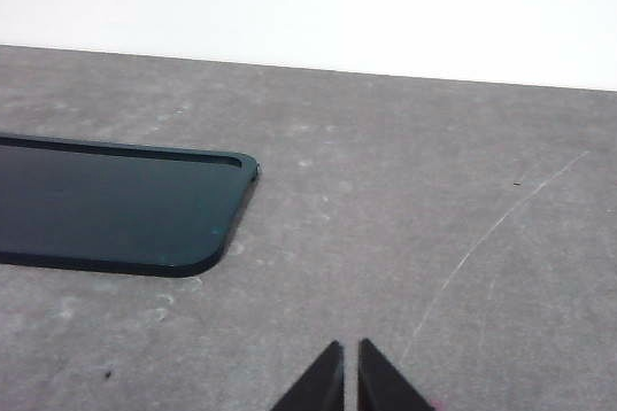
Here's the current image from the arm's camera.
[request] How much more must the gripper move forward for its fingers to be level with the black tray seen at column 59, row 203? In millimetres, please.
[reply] about 248 millimetres
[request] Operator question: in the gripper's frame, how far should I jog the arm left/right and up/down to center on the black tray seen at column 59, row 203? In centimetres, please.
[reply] 20.5 centimetres left, 4.2 centimetres down
